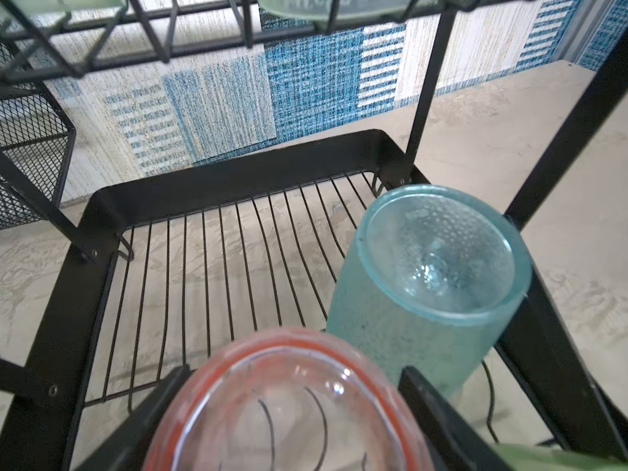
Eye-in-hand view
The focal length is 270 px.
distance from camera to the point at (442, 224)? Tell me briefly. The camera is 10.8 centimetres from the point at (442, 224).
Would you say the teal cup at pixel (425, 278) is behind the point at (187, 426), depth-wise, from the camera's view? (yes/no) Yes.
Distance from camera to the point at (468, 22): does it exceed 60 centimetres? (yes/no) No.
